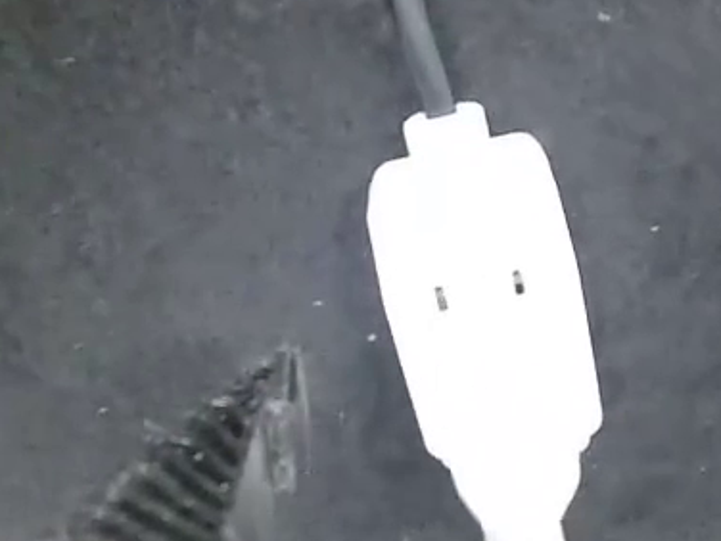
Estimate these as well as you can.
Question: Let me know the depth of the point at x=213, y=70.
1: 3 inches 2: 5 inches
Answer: 2

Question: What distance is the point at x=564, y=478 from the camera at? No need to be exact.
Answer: 5 inches.

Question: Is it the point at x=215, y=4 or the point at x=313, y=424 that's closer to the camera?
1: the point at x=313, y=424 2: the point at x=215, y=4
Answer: 2

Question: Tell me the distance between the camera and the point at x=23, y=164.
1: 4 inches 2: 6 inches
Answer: 2

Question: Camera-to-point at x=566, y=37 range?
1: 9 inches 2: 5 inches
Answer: 2

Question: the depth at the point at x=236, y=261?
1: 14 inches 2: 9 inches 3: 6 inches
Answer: 3

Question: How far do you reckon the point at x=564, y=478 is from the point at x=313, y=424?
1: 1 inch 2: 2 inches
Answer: 2

